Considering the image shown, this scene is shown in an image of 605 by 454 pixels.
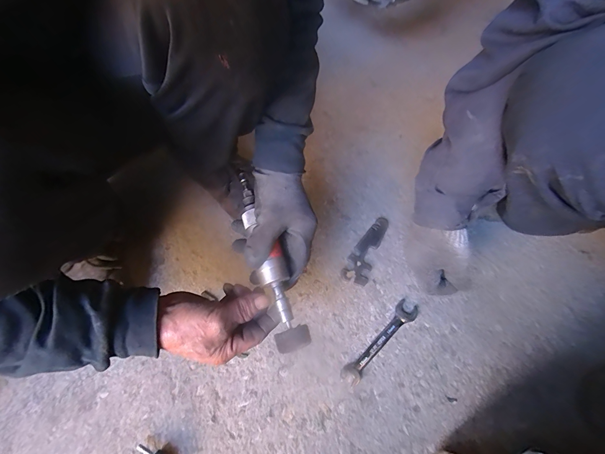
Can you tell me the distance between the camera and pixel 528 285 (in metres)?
0.542

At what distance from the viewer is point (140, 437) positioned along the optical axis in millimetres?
406

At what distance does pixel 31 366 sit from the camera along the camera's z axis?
0.941ft

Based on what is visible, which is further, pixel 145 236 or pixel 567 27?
pixel 145 236

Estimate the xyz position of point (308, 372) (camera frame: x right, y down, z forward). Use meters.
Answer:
(0.009, 0.216, 0.456)

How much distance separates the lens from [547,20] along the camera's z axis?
306mm

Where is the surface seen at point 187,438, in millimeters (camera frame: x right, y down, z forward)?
(-152, 279, 407)

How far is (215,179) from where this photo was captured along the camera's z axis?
0.530 m

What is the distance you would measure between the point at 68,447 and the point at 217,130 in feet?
1.458

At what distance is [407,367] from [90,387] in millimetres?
455

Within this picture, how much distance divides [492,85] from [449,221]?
0.525ft

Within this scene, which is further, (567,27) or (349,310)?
(349,310)

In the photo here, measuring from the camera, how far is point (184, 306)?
340mm

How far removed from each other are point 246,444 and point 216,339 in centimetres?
18.2

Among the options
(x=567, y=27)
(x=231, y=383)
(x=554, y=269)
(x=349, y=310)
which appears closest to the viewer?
(x=567, y=27)

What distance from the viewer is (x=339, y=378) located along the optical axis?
45.4 cm

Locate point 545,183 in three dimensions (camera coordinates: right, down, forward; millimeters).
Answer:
(239, -43, 303)

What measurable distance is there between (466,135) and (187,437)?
0.511 meters

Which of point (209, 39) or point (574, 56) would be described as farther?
point (574, 56)

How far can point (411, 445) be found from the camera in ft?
1.366

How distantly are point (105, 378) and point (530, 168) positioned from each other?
583 millimetres

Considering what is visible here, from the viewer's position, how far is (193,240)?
549mm

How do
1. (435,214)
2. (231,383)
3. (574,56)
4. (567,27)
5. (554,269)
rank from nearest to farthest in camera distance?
(574,56) < (567,27) < (435,214) < (231,383) < (554,269)
